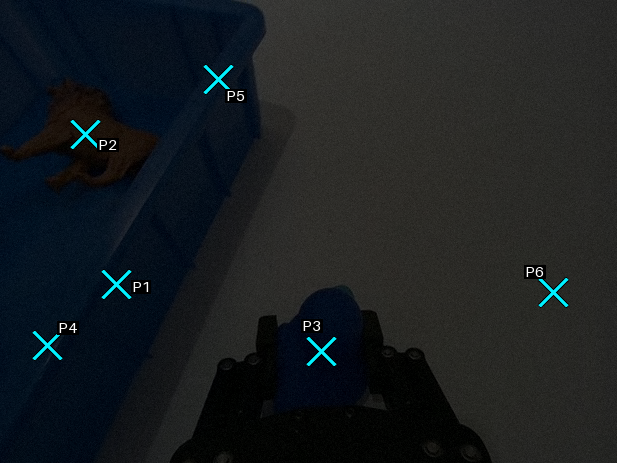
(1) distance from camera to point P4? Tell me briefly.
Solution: Its depth is about 0.111m.
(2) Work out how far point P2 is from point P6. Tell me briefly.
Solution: Looks like 0.260m.
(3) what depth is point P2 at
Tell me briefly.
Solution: It's about 0.208m away.
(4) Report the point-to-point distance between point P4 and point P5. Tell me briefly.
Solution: Around 0.122m, point to point.
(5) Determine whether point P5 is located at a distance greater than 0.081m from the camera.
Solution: Yes.
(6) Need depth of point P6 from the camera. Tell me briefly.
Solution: I'd say 0.188m.
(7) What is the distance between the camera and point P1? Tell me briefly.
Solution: The camera is 0.138m from point P1.
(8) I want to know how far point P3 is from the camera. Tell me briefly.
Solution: Close to 0.153m.
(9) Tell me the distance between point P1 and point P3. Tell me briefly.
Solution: Roughly 0.082m.
